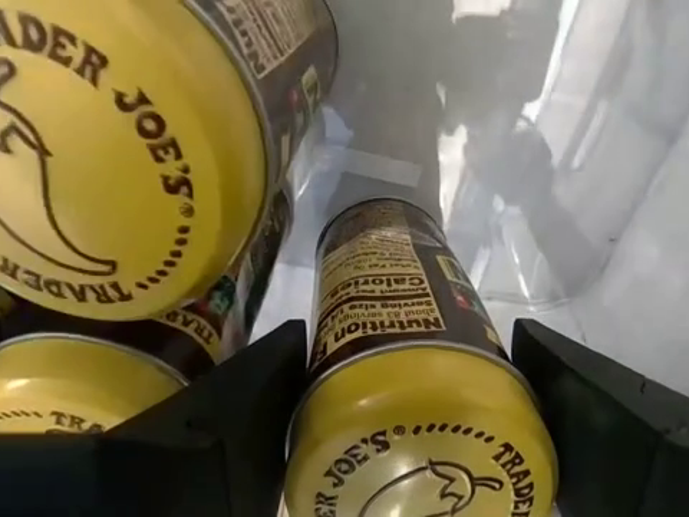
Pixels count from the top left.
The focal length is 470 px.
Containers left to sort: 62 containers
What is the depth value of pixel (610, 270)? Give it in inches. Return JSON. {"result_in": 7.5}
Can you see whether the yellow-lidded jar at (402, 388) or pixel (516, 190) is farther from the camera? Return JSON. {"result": "pixel (516, 190)"}
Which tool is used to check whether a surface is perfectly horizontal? A spirit level.
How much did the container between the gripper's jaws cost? The photo cannot tell that.
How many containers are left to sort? There are 62 containers left to sort.
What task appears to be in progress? The gripper appears to be picking up or placing a yellow-lidded container in a clear bin.
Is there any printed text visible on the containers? Yes, there is.
